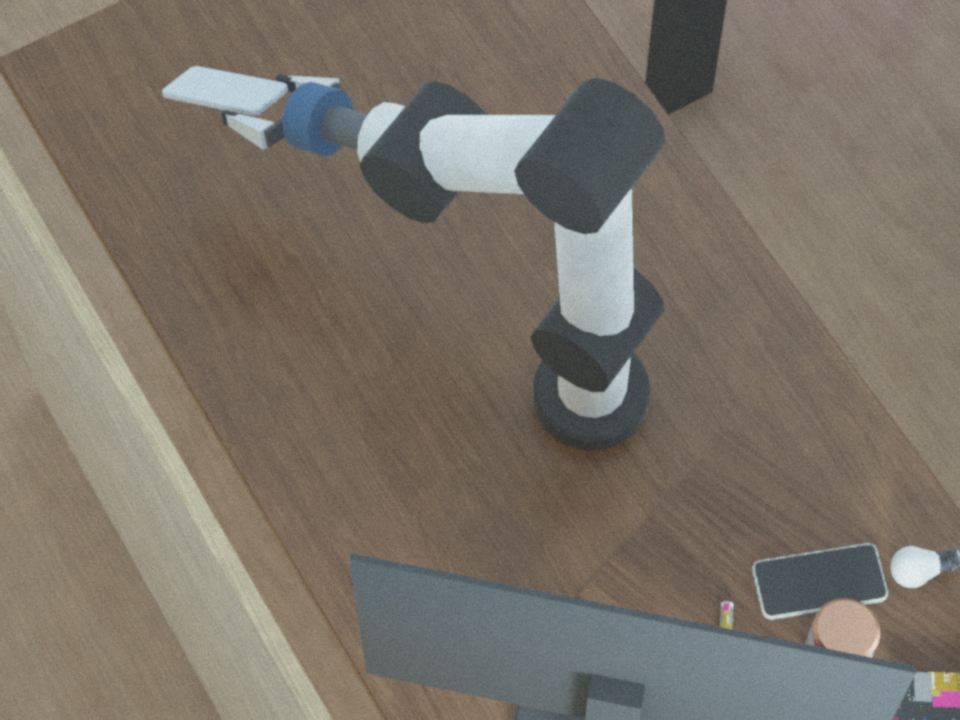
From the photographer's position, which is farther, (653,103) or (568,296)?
(653,103)

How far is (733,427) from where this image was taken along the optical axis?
9.170 feet

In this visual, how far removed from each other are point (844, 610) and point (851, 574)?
0.438ft

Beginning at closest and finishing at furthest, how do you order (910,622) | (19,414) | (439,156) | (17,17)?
(439,156), (910,622), (19,414), (17,17)

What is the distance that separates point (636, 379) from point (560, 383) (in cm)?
10.2

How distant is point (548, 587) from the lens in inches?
106.49

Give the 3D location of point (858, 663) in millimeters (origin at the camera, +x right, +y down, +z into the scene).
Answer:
(355, 284, 2176)

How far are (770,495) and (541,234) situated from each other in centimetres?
44.6

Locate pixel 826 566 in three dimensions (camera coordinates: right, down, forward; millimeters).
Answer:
(404, 241, 2704)

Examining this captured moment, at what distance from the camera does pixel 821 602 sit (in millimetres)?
2685

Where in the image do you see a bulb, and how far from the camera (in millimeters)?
(922, 565), 2665 millimeters

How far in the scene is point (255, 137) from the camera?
264.8 centimetres

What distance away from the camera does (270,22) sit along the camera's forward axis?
3.06 m

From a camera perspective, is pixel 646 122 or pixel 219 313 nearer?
pixel 646 122

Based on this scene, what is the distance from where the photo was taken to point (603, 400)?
2726mm

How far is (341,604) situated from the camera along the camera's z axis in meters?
2.70

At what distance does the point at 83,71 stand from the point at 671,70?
1.25 metres

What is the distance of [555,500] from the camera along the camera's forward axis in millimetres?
2754
